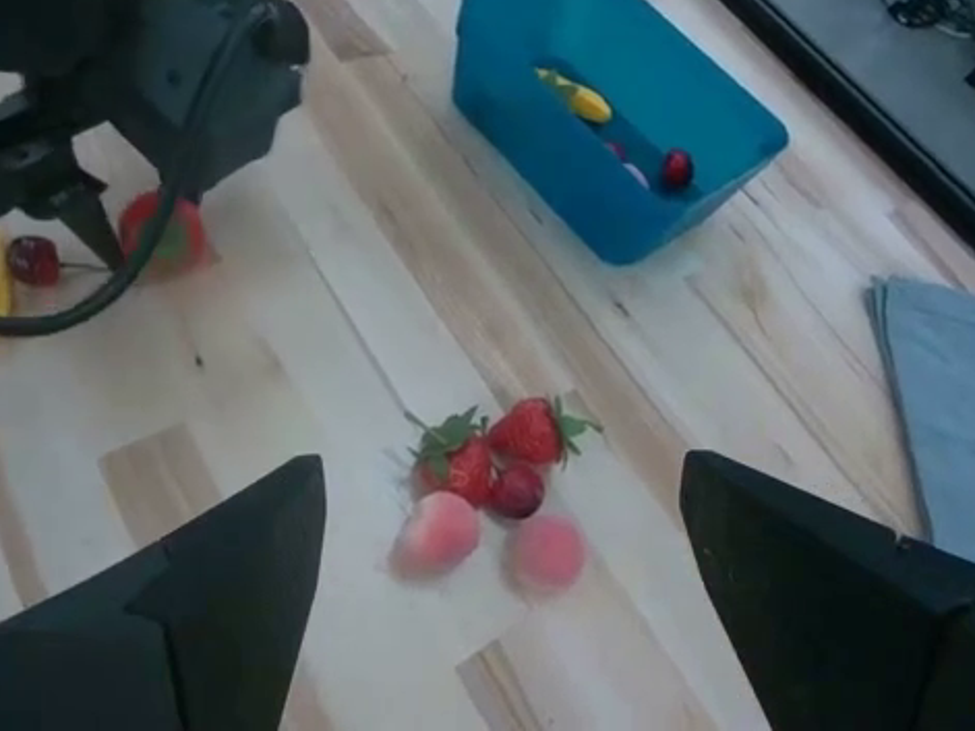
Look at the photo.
Tell me how wide the round pink fruit located at (547,541) is.
(A) 0.032m
(B) 0.069m
(C) 0.014m
A
How far away from the viewer does the round pink fruit located at (547,541) sit?
(A) 0.941m
(B) 0.293m
(C) 0.432m
(D) 0.638m
B
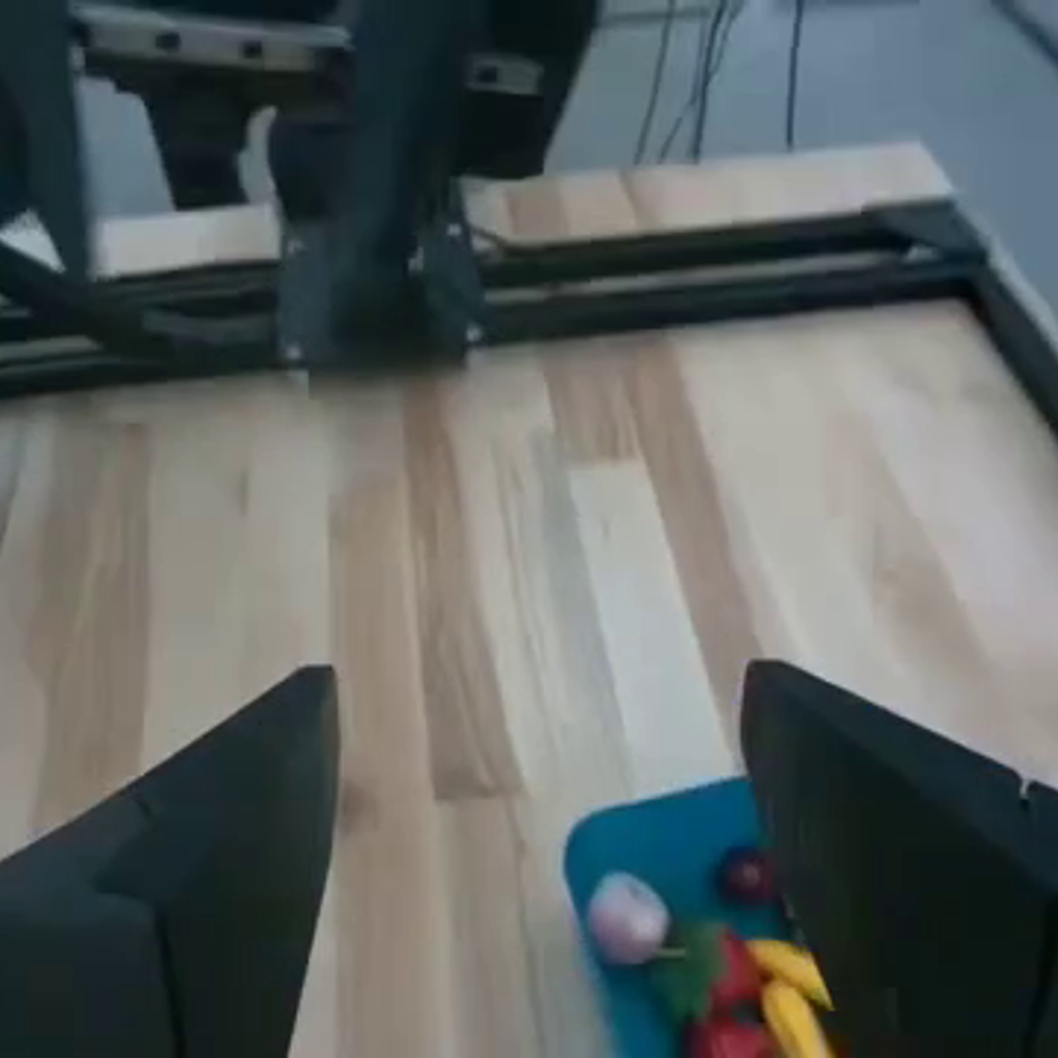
Tell me how wide the pink fruit located at (630,921) is.
(A) 0.030m
(B) 0.046m
(C) 0.104m
(D) 0.069m
A
How far away from the viewer does the pink fruit located at (630,921) sit?
(A) 0.346m
(B) 0.082m
(C) 0.168m
(D) 0.714m
A
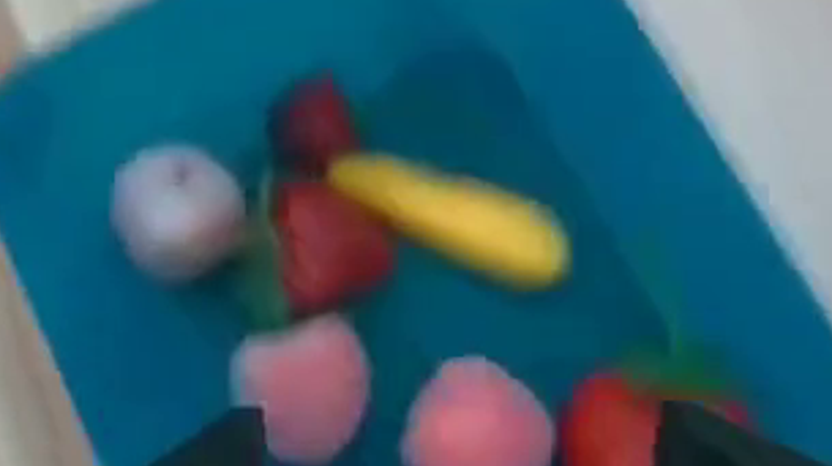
Tell me how wide the strawberry located at (312,132) is.
(A) 0.010m
(B) 0.045m
(C) 0.021m
C
How far away from the viewer does the strawberry located at (312,132) sit?
(A) 0.109m
(B) 0.873m
(C) 0.218m
(D) 0.436m
C
